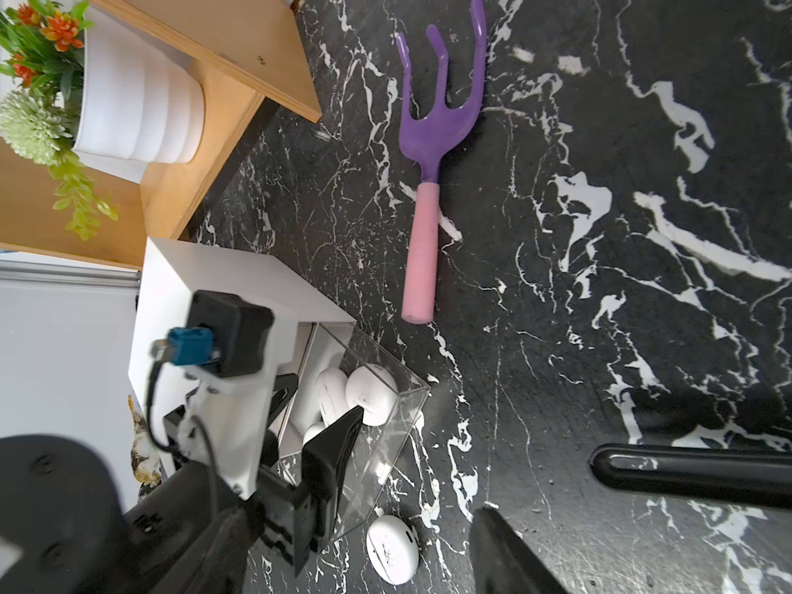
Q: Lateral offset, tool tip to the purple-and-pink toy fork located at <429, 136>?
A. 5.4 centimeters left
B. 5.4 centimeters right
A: B
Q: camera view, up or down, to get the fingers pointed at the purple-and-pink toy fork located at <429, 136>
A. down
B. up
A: B
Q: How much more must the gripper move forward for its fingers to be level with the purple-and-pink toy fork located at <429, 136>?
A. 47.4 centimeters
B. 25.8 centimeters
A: B
